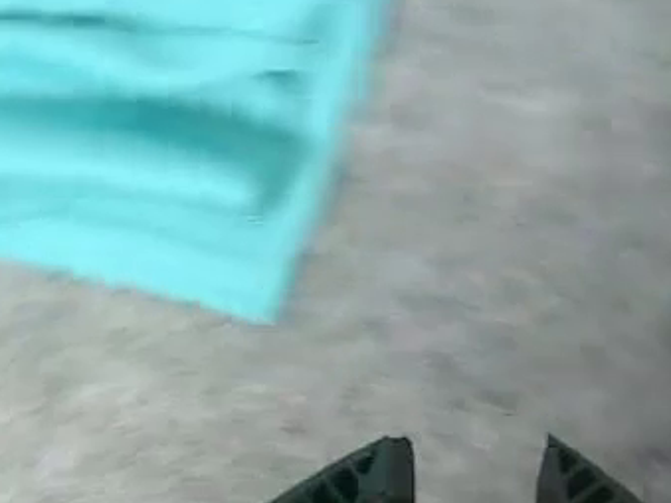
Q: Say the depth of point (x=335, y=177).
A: 24.3 cm
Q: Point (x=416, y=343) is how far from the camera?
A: 24.9 cm
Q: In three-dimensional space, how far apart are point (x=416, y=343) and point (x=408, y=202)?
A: 4.0 cm
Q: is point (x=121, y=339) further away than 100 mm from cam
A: Yes
